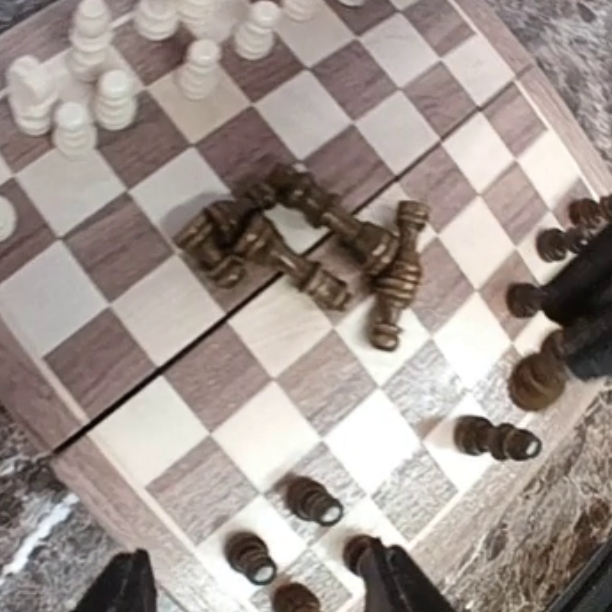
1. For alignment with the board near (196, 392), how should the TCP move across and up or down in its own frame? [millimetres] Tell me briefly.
You'd move 21 mm to the left and 45 mm down.
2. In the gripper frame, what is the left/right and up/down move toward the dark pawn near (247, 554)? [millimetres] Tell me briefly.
Move 2 mm to the left and 85 mm down.
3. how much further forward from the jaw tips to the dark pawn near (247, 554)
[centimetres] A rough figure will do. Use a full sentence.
The forward distance from the fingertips along the gripper's pointing direction to the dark pawn near (247, 554) is 7 cm.
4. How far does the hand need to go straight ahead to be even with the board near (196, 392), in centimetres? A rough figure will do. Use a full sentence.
The board near (196, 392) lies ahead of the gripper tips, along the gripper axis, by 11 cm.
